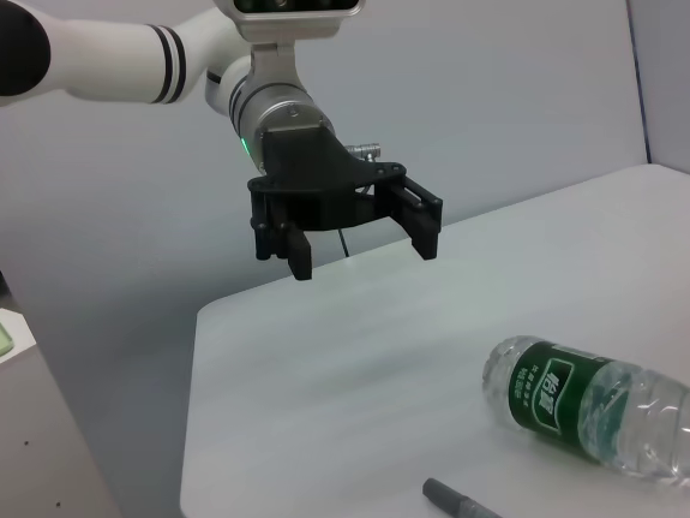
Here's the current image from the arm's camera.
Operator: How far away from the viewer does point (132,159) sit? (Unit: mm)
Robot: 837 millimetres
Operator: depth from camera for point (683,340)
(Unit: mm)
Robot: 540 millimetres
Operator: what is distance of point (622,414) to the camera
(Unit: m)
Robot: 0.403 metres
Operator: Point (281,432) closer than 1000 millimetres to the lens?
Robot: yes
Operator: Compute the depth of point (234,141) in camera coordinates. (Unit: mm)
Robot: 852 millimetres
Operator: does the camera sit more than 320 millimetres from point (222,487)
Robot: yes
